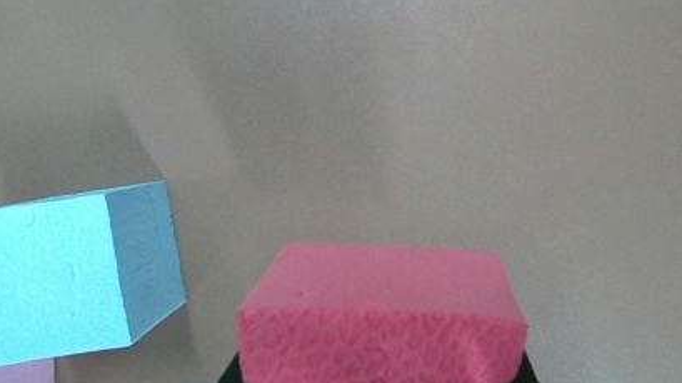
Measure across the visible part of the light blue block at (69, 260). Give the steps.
Actual size ~ 6.0 cm
Opposite edges: (59, 198), (85, 352)
Size in the image = sqrt((85 - 59)**2 + (352 - 198)**2) = 156 px
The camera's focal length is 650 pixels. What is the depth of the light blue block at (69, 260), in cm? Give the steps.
Depth = focal length * actual size / size in the image = 650 * 6.0 / 156 = 25.0 cm
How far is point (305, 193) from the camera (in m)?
0.306
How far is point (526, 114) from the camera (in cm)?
30.6
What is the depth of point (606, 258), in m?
0.309
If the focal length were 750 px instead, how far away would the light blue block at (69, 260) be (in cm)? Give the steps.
Depth = focal length * actual size / size in the image = 750 * 6.0 / 156 = 28.8 cm
